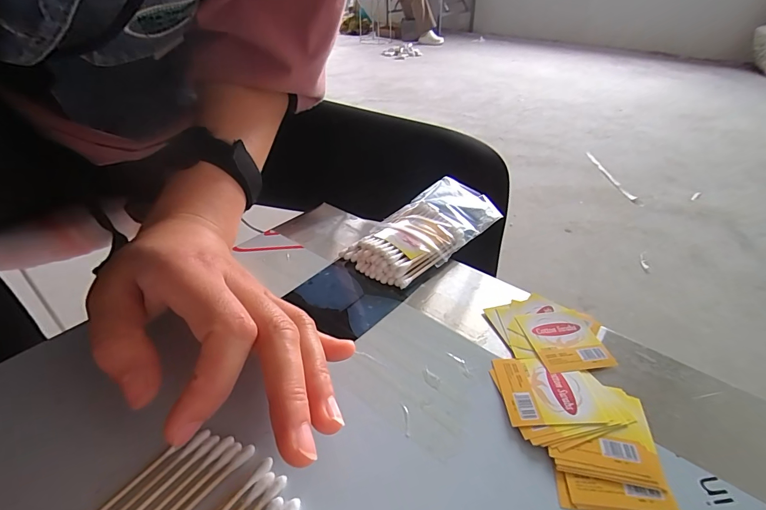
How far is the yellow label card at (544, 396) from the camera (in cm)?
19.0
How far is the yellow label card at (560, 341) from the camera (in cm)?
21.7
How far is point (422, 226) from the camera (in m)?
0.286
